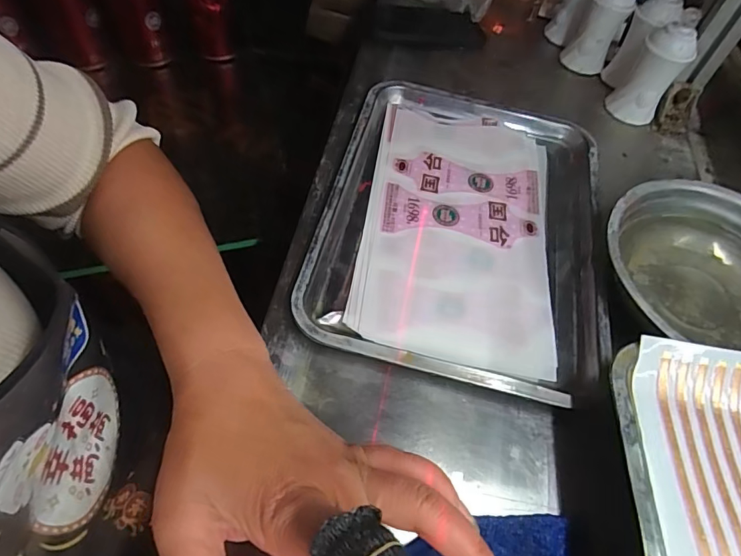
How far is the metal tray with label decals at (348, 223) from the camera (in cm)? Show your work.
Edges: (293, 284), (603, 364)
True size ≈ 30.2 cm
Apparent size = √((603 − 293)² + (364 − 284)²) = 320 px
Focal length ≈ 470 px
Distance from the camera = focal length × true size / apparent size = 470 × 30.2 / 320 = 44.4 cm
